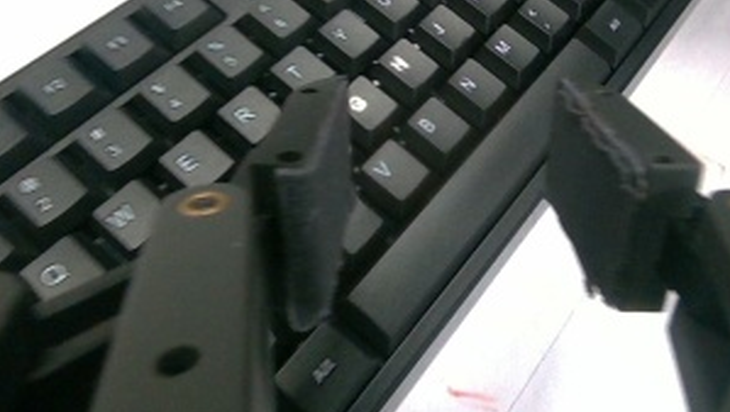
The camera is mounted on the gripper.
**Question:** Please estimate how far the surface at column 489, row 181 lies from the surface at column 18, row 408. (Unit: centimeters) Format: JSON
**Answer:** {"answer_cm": 11.1}

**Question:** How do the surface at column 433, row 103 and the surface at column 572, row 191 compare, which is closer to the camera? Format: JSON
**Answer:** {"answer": "surface at column 572, row 191"}

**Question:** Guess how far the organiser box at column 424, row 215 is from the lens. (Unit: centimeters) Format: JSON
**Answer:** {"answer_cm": null}

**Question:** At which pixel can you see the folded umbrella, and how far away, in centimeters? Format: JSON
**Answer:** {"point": null, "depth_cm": null}

